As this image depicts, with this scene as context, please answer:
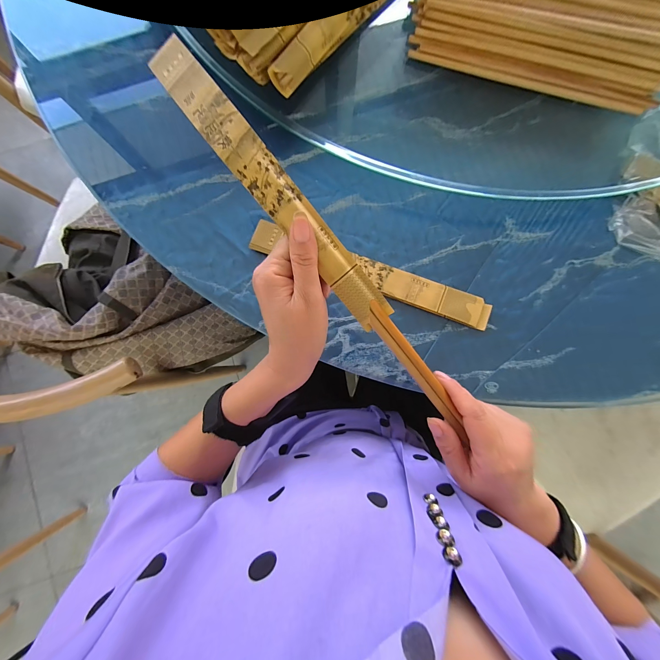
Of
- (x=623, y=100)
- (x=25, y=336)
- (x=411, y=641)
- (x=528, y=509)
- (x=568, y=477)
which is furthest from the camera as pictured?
(x=568, y=477)

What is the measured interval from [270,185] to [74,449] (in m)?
1.300

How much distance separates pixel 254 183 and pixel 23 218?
162.8 centimetres

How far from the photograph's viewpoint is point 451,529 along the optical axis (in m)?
0.205

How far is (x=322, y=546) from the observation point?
175mm

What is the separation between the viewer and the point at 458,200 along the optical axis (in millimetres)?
333

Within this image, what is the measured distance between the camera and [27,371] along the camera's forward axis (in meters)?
1.051

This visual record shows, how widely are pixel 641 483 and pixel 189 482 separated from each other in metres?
0.891

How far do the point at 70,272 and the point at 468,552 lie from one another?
0.745m

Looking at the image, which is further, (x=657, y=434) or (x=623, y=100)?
(x=657, y=434)

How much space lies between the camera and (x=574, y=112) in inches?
13.17

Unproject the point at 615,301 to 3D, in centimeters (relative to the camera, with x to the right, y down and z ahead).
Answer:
(32.6, -3.2, 32.1)

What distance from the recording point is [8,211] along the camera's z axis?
1172 mm

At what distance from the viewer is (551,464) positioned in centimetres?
59.4

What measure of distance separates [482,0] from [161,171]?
38.9cm

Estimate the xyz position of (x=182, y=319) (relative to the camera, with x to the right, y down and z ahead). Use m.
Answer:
(-0.281, -0.021, 0.536)

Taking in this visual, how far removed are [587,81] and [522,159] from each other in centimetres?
8.3

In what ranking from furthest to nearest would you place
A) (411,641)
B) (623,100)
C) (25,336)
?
(25,336)
(623,100)
(411,641)

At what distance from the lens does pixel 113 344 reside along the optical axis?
500 millimetres

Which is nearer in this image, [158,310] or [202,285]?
[202,285]

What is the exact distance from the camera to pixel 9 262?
108.7 cm

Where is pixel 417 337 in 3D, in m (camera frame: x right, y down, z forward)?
(0.099, 0.009, 0.316)
